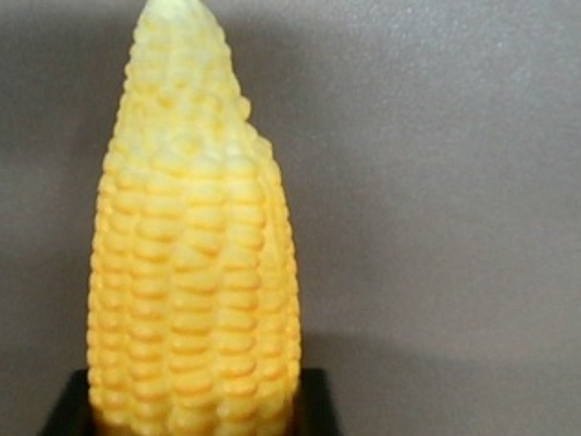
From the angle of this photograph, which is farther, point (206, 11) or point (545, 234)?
point (545, 234)

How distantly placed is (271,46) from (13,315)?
0.276 feet

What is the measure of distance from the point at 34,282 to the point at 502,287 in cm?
10.6

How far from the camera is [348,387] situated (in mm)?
171

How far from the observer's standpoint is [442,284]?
16.6cm

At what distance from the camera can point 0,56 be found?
0.147 m

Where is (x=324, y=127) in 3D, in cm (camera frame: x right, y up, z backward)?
(0.7, 2.0, -15.5)

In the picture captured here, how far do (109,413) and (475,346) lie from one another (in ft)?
0.277

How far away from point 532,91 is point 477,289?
46 millimetres

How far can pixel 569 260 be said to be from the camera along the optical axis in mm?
167

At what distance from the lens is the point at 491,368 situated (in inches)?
6.77

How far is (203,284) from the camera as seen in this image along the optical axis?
0.128 m

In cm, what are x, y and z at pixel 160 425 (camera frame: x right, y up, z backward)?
(-2.4, -3.7, -13.1)

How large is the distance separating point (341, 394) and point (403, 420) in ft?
0.053

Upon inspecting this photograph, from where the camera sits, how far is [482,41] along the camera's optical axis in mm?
153

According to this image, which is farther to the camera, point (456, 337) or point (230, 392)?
point (456, 337)

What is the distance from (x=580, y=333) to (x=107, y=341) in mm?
108

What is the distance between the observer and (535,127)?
0.159 m

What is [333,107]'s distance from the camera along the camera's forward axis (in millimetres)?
154

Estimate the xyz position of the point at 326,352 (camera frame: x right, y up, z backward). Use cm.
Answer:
(0.8, -3.0, -16.9)

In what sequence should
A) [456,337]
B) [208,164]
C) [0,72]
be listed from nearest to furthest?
[208,164]
[0,72]
[456,337]

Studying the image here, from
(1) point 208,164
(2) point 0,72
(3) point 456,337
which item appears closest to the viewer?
(1) point 208,164
